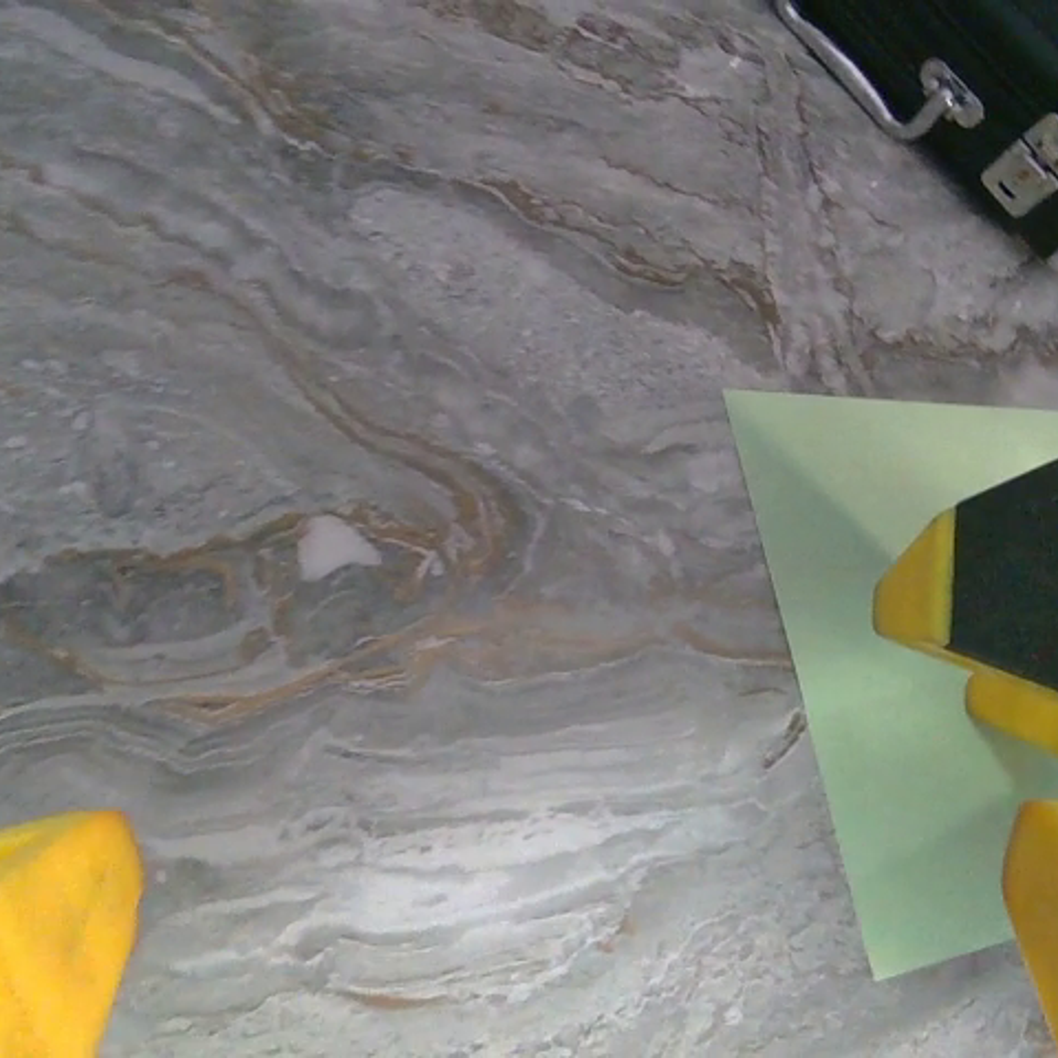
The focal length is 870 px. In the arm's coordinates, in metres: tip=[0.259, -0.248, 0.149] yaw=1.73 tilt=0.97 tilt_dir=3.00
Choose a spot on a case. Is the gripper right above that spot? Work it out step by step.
Case: pixel (1041, 89)
Spot straight below the gripper: (345, 908)
Gap right in the picture ≈ 0.254 m
Gap up in the picture ≈ 0.332 m
Picture right, in the arm's axes = (cos(yaw), sin(yaw)) = (cos(1.73), sin(1.73)) = (-0.159, 0.987)
Picture up, in the arm's axes = (-sin(yaw), cos(yaw)) = (-0.987, -0.159)
Move = gap right × picture right + gap up × picture up = 0.254 × (-0.159, 0.987) + 0.332 × (-0.987, -0.159) = (-0.368, 0.198) m
New position = tip + move = (0.259, -0.248) + (-0.368, 0.198) = (-0.109, -0.050) m
Length of the move = √((-0.368)² + 0.198²) = 0.418 m
Lined up (within 0.02 m)? 0.418 ≥ 0.02, so no
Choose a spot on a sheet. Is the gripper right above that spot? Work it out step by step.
Sheet: pixel (876, 662)
Spot straight below the gripper: (345, 908)
Gap right in the picture ≈ 0.170 m
Gap up in the picture ≈ 0.080 m
Picture right, in the arm's axes = (cos(yaw), sin(yaw)) = (cos(1.73), sin(1.73)) = (-0.159, 0.987)
Picture up, in the arm's axes = (-sin(yaw), cos(yaw)) = (-0.987, -0.159)
Move = gap right × picture right + gap up × picture up = 0.170 × (-0.159, 0.987) + 0.080 × (-0.987, -0.159) = (-0.106, 0.155) m
New position = tip + move = (0.259, -0.248) + (-0.106, 0.155) = (0.153, -0.093) m
Length of the move = √((-0.106)² + 0.155²) = 0.188 m
Lined up (within 0.02 m)? 0.188 ≥ 0.02, so no
